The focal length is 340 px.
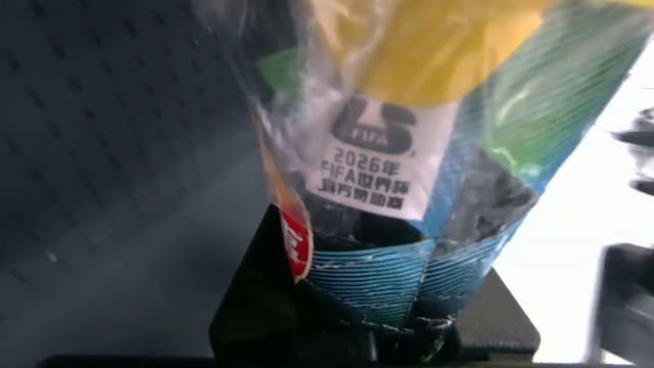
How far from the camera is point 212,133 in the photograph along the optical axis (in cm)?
36.0

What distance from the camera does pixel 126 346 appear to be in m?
0.265
